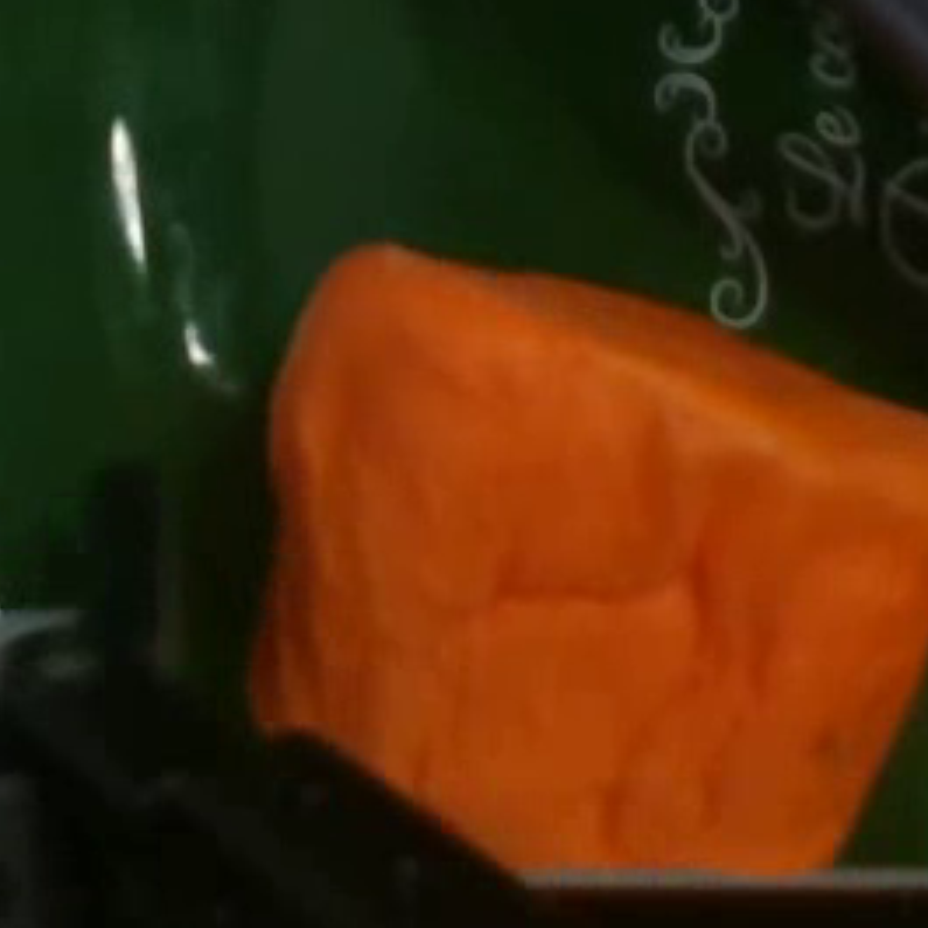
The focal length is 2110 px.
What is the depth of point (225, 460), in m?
0.228
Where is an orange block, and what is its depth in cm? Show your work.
Pixel: (600, 562)
Edges: (266, 452), (906, 718)
Size in the image = √((906 - 266)² + (718 - 452)²) = 693 px
Actual size ≈ 5.8 cm
Depth = focal length · actual size / size in the image = 2110 · 5.8 / 693 = 17.7 cm
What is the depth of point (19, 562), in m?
0.209
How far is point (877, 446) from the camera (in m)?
0.175
